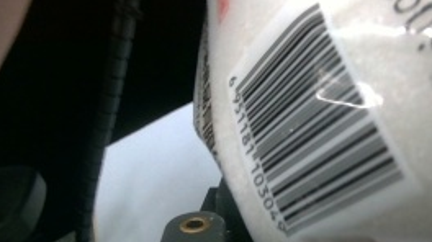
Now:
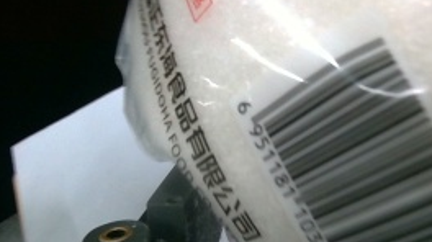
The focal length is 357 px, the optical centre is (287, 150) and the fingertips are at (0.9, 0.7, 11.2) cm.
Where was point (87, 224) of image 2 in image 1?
[153, 225]
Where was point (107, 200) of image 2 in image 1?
[168, 206]
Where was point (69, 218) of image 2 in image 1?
[135, 222]
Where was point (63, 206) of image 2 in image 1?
[130, 212]
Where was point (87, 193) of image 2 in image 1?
[152, 200]
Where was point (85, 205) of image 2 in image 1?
[150, 208]
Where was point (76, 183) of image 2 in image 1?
[143, 189]
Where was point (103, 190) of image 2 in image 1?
[165, 194]
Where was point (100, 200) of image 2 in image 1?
[162, 203]
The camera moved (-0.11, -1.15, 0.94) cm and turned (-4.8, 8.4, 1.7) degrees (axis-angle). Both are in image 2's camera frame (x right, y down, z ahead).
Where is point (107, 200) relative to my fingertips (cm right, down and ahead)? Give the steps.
Match in image 1: (168, 206)
Lens distortion: small
With the camera's turn undone = (168, 206) rotated by (4.8, -8.4, -1.7) degrees = (109, 183)
Parallax in y = 183 - 200 = -17 px
Pixels from centre = 183 - 150 = 33 px
Depth = (focal length * move down - pixels from centre * move ahead) / parallax = (357 * (-1.15) - 33 * 0.94) / (-17) = (-410.55 - 31.02) / (-17) = -441.57 / (-17) = 26.0 cm
Right of the camera = (x - centre x) * depth / focal length = (107 - 287) * 26.0 / 357 = -13.1 cm
Down from the camera = (y - centre y) * depth / focal length = (200 - 150) * 26.0 / 357 = 3.6 cm
Offset = (right, down, depth) - fingertips = (-13.1, 3.6, 26.0) - (0.9, 0.7, 11.2) = (-14.0, 2.9, 14.8) cm
Between the fingers? no
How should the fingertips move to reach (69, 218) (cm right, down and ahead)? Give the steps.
Match in image 1: (135, 222)
Lens distortion: small
With the camera's turn undone = (135, 222) rotated by (4.8, -8.4, -1.7) degrees = (73, 201)
Parallax in y = 201 - 218 = -17 px
Pixels from centre = 201 - 150 = 51 px
Depth = (focal length * move down - pixels from centre * move ahead) / parallax = (357 * (-1.15) - 51 * 0.94) / (-17) = (-410.55 - 47.94) / (-17) = -458.49 / (-17) = 27.0 cm
Right of the camera = (x - centre x) * depth / focal length = (69 - 287) * 27.0 / 357 = -16.5 cm
Down from the camera = (y - centre y) * depth / focal length = (218 - 150) * 27.0 / 357 = 5.1 cm
Offset = (right, down, depth) - fingertips = (-16.5, 5.1, 27.0) - (0.9, 0.7, 11.2) = (-17.4, 4.4, 15.8) cm
Between the fingers? no
